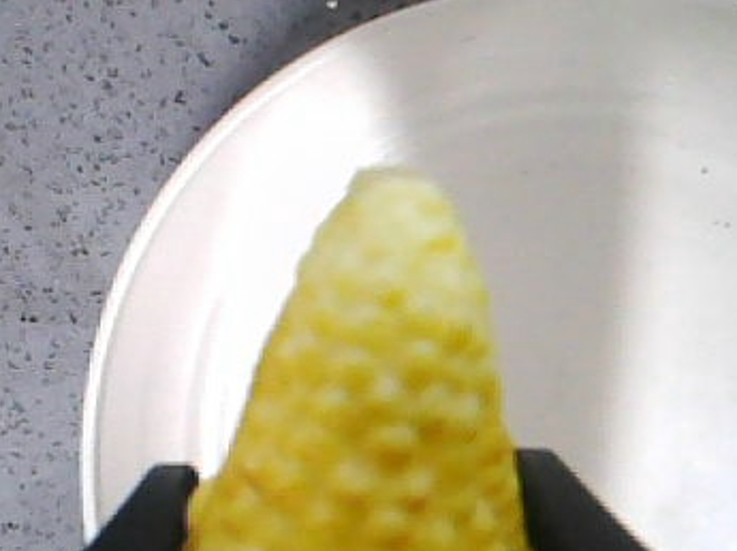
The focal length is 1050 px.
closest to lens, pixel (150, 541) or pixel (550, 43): Pixel (150, 541)
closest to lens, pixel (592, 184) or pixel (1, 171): Pixel (592, 184)
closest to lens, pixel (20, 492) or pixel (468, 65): Pixel (468, 65)
